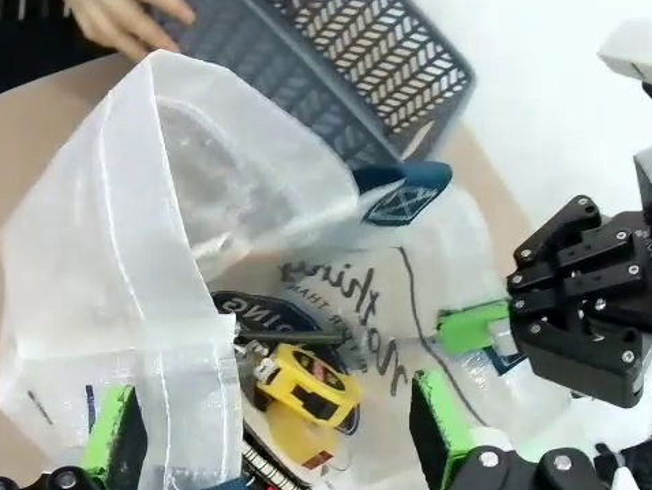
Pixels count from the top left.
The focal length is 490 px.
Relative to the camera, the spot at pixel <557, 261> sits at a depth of 22.6 centimetres.
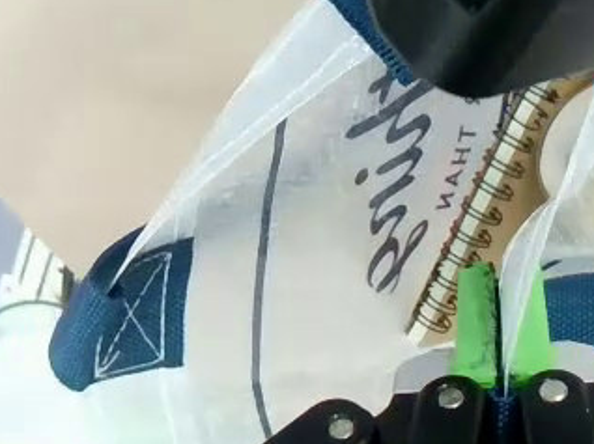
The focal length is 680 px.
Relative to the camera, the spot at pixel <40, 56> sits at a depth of 41.0 centimetres.
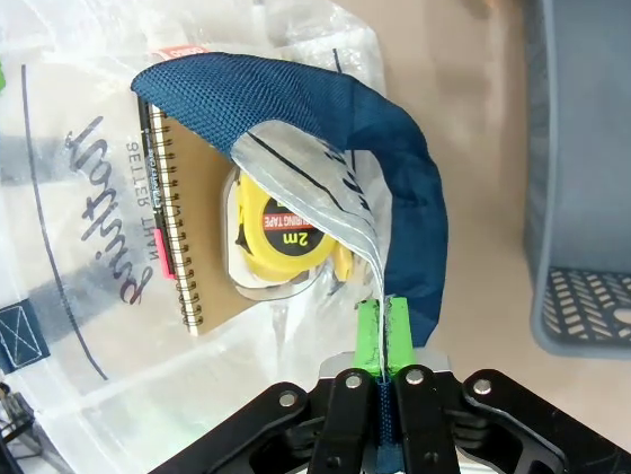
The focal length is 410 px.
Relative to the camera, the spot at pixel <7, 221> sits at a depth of 20.3 centimetres.
